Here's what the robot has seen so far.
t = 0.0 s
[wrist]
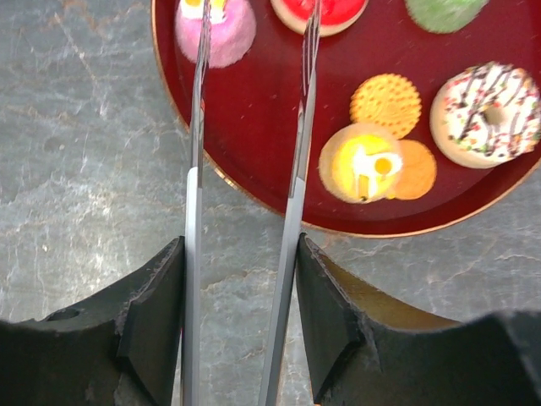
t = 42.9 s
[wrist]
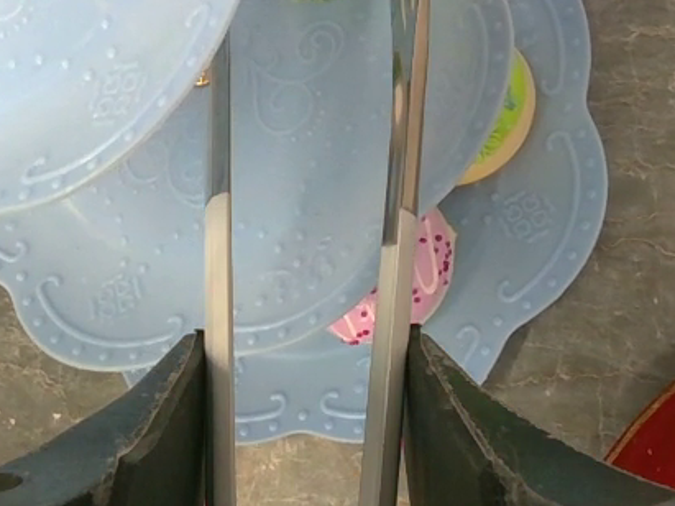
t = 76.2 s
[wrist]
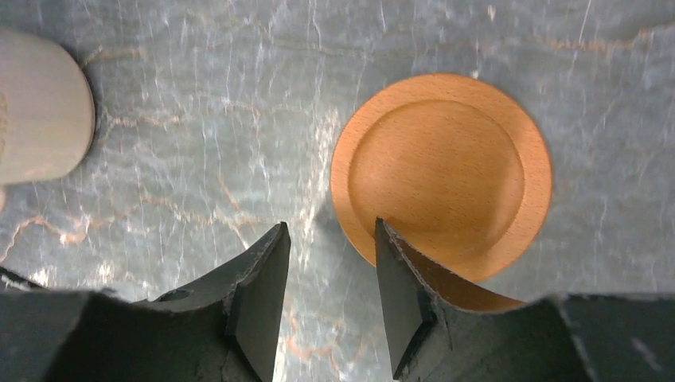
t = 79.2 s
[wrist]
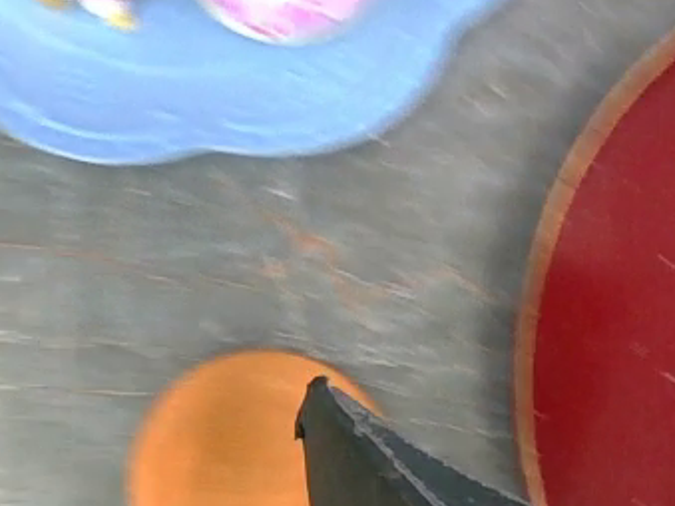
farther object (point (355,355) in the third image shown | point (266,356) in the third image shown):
Point (355,355) in the third image shown
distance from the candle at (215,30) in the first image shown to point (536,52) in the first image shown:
0.24 m
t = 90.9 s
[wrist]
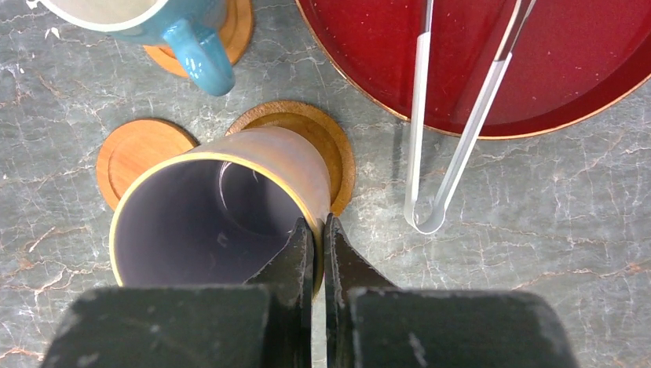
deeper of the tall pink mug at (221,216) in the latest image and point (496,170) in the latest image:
Point (496,170) in the latest image
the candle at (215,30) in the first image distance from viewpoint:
0.23 m
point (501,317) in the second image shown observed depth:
0.28 m
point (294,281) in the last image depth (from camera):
0.08 m
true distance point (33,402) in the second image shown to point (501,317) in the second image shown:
0.23 m
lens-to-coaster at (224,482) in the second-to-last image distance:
0.28 m
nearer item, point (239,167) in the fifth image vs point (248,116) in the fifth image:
Point (239,167) in the fifth image
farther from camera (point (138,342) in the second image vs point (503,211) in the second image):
Point (503,211) in the second image
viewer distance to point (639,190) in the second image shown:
0.29 m
